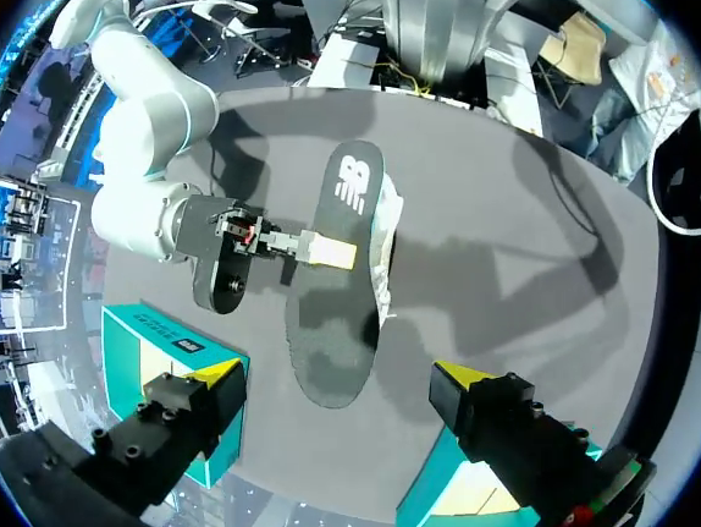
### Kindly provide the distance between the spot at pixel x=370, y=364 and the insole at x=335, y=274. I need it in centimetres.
about 8.9 centimetres

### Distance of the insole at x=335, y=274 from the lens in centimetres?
about 23.6 centimetres

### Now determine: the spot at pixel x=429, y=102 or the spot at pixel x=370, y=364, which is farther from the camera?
the spot at pixel x=429, y=102

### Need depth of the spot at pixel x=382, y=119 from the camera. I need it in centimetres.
about 46.7 centimetres

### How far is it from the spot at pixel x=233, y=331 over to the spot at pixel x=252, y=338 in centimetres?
about 4.5 centimetres

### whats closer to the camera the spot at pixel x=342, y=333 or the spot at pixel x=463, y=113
the spot at pixel x=342, y=333

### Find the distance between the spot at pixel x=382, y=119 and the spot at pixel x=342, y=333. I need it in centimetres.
about 43.5 centimetres

